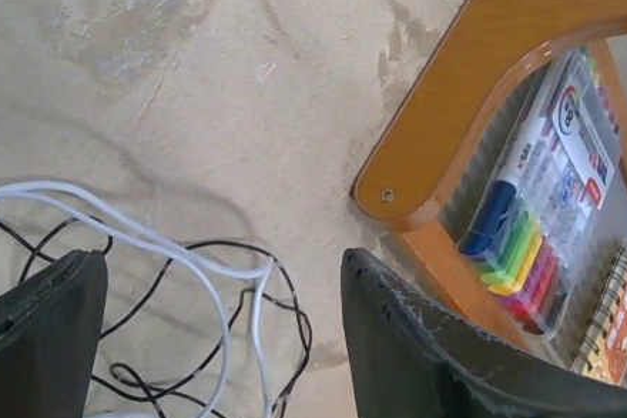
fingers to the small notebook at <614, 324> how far Distance is 15.2 in.
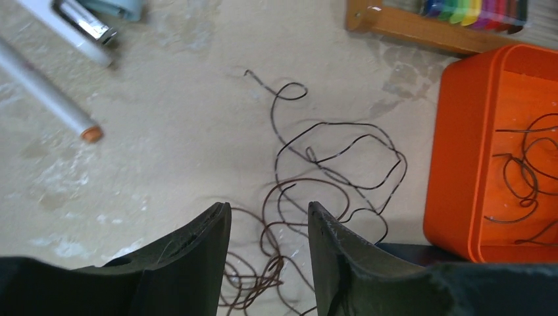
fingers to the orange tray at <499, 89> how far Distance is 8.1 in.
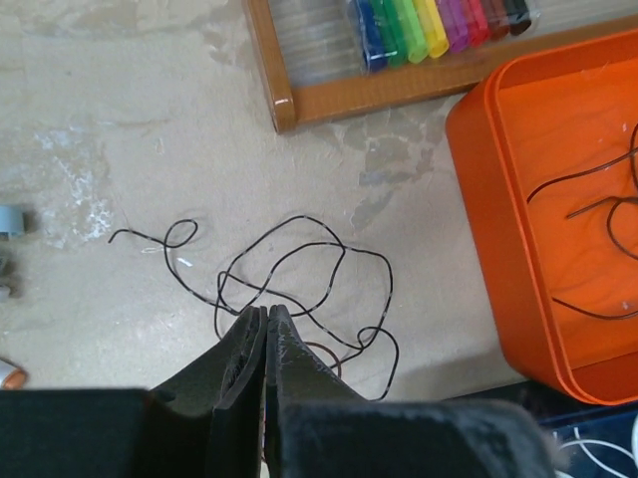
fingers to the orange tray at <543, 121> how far Distance is 9.3 in.
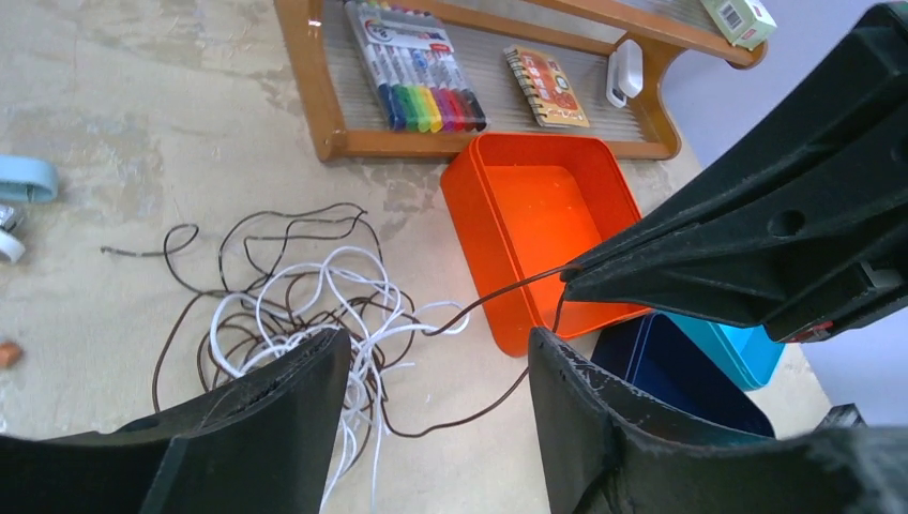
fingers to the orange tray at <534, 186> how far Distance is 14.2 in.
